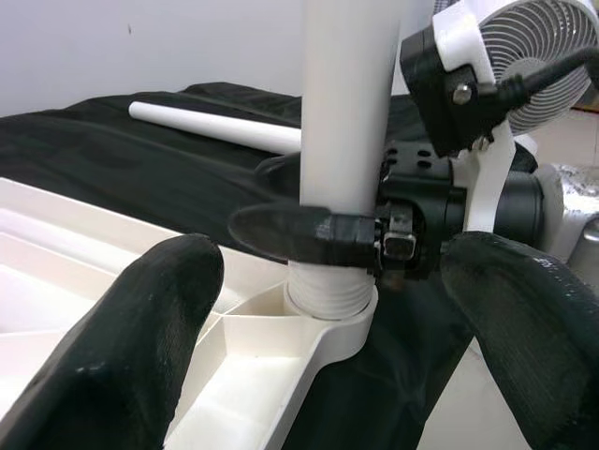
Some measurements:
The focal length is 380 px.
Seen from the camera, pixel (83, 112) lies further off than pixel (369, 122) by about 364 mm.
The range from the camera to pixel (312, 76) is 152 mm.
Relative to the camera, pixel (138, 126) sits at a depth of 499 mm.
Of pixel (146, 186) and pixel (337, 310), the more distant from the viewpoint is pixel (146, 186).
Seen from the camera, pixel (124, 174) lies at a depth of 388 mm.
